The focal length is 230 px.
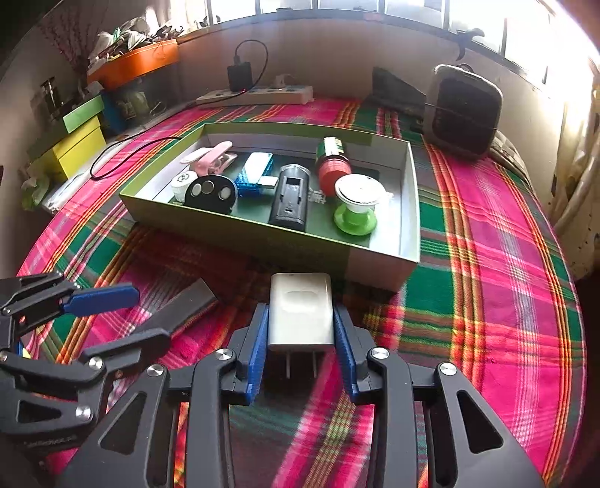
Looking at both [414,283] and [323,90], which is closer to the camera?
[414,283]

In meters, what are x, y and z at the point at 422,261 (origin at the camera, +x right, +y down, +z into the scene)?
(0.090, 0.007, 0.149)

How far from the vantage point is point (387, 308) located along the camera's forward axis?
0.130m

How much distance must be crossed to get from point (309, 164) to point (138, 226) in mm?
181

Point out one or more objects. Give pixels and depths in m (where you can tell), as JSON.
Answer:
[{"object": "green cardboard box", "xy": [409, 240]}, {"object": "dark heater", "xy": [463, 113], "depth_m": 0.212}, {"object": "black charger", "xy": [239, 76], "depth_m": 0.367}, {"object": "white plug adapter", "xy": [302, 312], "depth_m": 0.108}]

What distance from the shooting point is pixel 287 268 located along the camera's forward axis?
151 mm

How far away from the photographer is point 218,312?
13.2 cm

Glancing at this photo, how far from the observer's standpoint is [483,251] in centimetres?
15.3

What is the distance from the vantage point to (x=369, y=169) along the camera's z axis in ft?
0.699

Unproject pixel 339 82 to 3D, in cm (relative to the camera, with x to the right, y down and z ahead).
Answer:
(8.9, -37.1, 40.0)

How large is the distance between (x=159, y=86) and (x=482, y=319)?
29.89 inches

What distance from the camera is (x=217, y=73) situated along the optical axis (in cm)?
44.0

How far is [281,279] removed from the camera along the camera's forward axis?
119mm

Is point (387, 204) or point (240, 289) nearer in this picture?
point (240, 289)

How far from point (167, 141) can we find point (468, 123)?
46.0 centimetres

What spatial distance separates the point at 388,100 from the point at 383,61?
9.2cm

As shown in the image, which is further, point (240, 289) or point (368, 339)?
point (240, 289)

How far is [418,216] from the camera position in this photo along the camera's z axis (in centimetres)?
12.7
